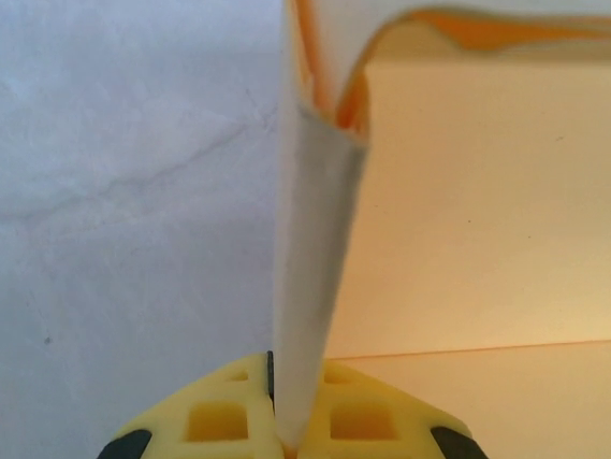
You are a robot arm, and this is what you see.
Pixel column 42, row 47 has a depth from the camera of 193 mm.
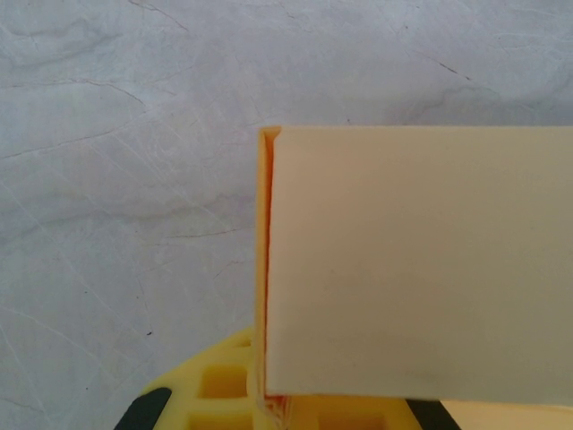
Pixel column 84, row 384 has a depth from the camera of 140 mm.
